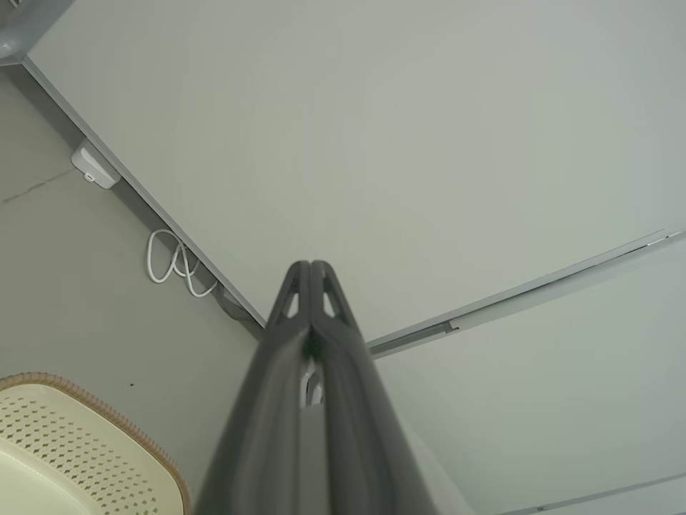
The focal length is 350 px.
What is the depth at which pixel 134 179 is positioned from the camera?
69.0 cm

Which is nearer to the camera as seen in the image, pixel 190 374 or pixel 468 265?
pixel 190 374

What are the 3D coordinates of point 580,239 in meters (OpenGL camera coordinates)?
(0.518, 0.040, -0.784)

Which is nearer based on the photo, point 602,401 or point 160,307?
point 160,307

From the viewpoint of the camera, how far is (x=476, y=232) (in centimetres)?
77.2

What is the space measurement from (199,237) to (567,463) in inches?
57.36

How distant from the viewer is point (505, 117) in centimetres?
64.1

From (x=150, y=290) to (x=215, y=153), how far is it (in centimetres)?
31.7

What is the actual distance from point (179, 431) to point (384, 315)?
1.716 feet

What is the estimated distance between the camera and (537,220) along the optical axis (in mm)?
758

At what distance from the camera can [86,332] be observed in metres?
0.550

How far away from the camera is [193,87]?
1.961 feet

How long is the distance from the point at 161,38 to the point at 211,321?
602 millimetres

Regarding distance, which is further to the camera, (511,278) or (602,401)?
(602,401)

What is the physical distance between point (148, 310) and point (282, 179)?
37.9 cm

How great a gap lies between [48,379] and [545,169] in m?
0.844

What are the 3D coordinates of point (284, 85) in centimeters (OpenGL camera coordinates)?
(-10.3, 30.5, -60.1)

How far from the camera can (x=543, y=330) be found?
92.8cm

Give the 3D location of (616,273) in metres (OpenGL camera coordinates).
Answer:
(0.631, -0.037, -0.832)

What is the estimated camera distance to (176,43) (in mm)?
558

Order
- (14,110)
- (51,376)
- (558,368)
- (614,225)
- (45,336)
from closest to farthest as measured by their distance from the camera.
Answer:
(51,376) → (45,336) → (14,110) → (614,225) → (558,368)

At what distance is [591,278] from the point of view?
0.840 metres

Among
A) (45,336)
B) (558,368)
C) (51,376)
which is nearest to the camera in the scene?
(51,376)
